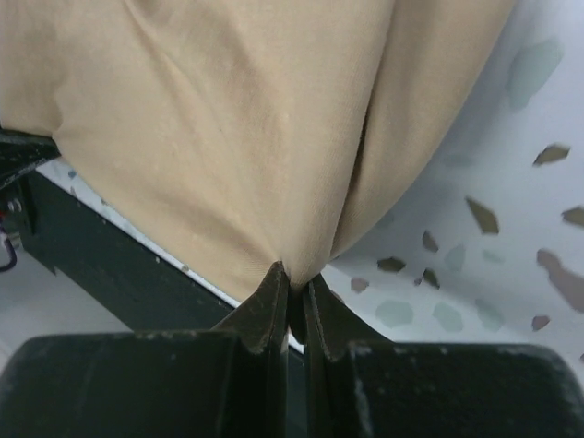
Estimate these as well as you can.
Looking at point x=454, y=32 and point x=180, y=313, the camera sits closer to point x=454, y=32.
From the lens, point x=431, y=224 is about 15.1 centimeters away.
In the real scene, point x=431, y=224 and point x=180, y=313 are separated by 21.6 centimeters, point to point.
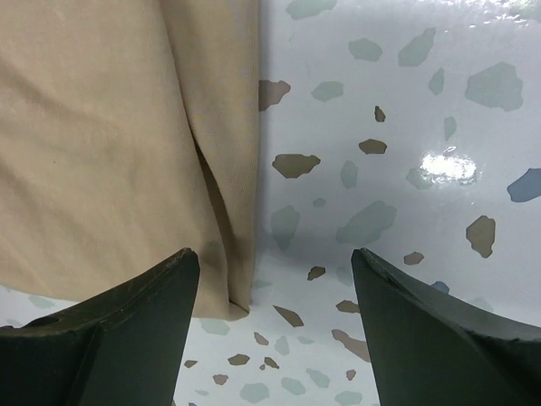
Looking at point x=72, y=266 and point x=401, y=223, the camera sits closer to point x=401, y=223.
From the lens, point x=497, y=93 is about 12.2 centimeters away.
In the real scene, point x=368, y=224 and point x=401, y=223 are separated by 1.4 centimeters, point to point.
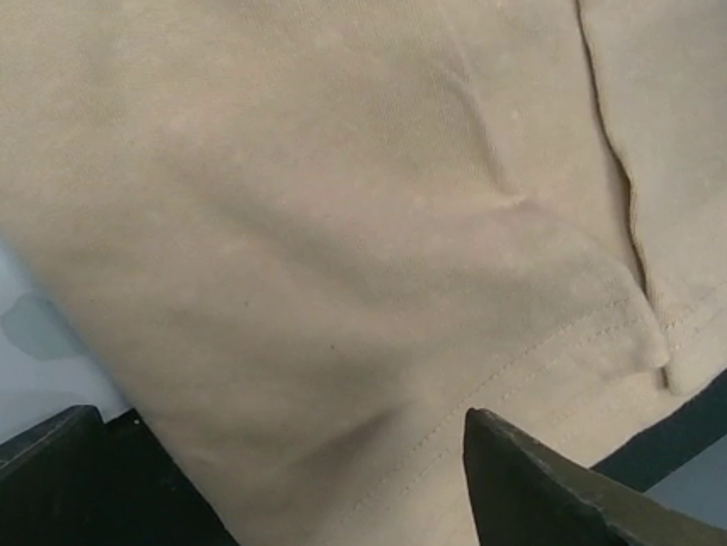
Looking at point x=461, y=41 and point x=72, y=446, the camera sits closer to point x=72, y=446.
From the lens, point x=9, y=448 is about 10.9 centimeters away.
In the real scene, point x=221, y=455 and point x=637, y=19 are separated by 15.9 centimeters, point to point.
